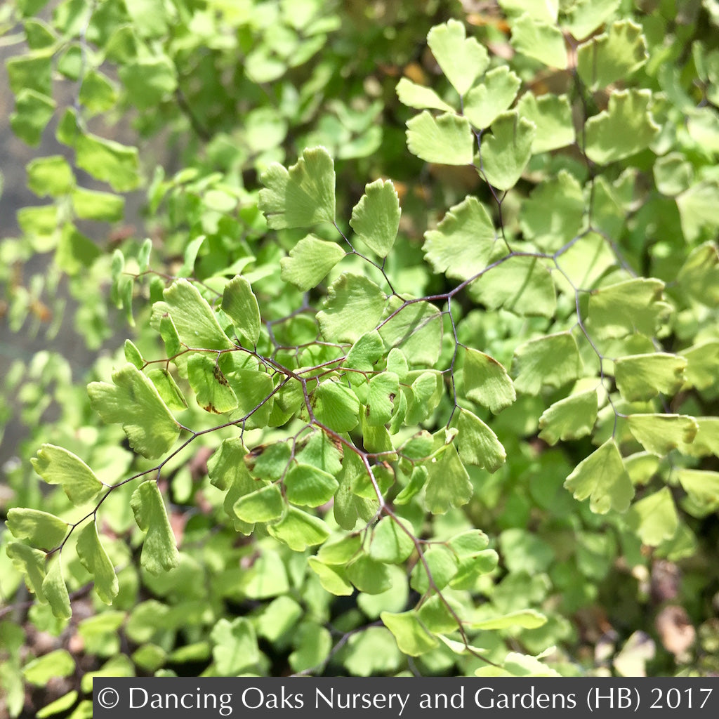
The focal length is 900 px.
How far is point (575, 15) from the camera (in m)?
0.169
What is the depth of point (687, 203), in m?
0.189
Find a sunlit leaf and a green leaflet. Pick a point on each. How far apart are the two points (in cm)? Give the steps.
Sunlit leaf: pixel (154, 529), depth ≈ 14.4 cm
Green leaflet: pixel (232, 477), depth ≈ 14.4 cm
Difference across the image ≈ 1.5 cm
Depth difference = 14.4 − 14.4 = 0.0 cm
Total distance = √(difference across the image² + depth difference²) = √(1.5² + 0.0²) = 1.5 cm
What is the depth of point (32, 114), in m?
0.190
